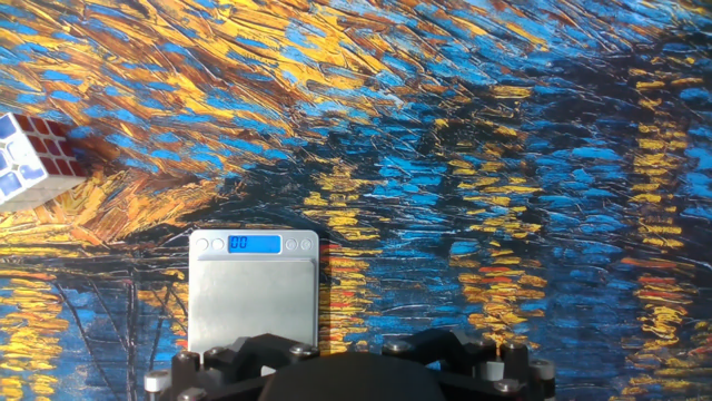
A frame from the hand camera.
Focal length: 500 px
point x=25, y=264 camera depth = 42 cm
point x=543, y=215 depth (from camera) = 43 cm
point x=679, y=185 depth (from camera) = 43 cm
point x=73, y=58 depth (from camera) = 42 cm
